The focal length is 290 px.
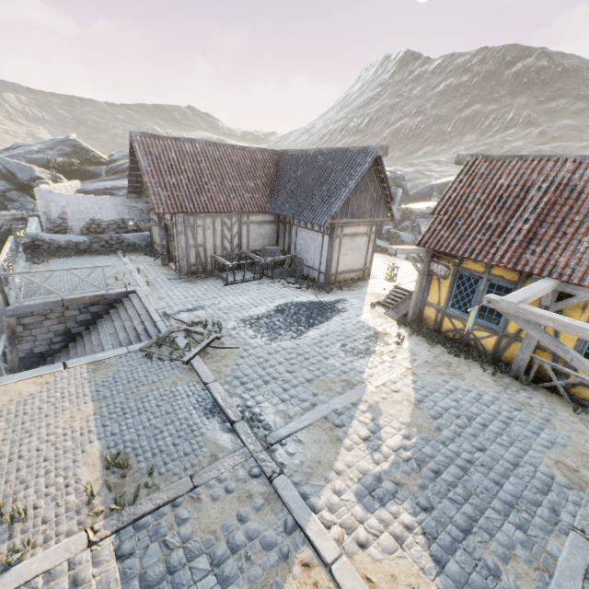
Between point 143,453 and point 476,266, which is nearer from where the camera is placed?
point 143,453

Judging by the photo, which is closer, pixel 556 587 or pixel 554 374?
pixel 556 587

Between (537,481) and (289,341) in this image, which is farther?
(289,341)

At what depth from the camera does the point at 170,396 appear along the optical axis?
668 cm

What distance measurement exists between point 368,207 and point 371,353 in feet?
24.8

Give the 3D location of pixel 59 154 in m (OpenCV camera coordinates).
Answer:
(-20.95, -12.50, 26.23)

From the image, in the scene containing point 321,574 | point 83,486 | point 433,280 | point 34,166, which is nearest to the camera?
point 321,574

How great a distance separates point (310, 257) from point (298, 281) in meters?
1.35

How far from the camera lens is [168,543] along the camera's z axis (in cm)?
405

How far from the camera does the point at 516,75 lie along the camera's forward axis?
258 feet

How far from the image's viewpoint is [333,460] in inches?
213

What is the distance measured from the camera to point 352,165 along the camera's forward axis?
1255cm

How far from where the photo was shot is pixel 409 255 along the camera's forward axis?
31.4 feet

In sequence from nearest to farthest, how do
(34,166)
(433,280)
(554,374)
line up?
1. (554,374)
2. (433,280)
3. (34,166)

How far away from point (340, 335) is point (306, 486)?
532 cm

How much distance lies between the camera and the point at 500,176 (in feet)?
30.0

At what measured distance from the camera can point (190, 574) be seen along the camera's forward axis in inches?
148

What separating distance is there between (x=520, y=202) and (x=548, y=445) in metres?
6.35

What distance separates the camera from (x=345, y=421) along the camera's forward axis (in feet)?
20.7

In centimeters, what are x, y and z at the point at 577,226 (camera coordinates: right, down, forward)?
(712, -170, 741)

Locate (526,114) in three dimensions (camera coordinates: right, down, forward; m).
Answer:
(56.66, -43.87, 71.81)

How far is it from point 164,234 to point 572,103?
335 feet

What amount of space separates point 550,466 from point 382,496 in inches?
139
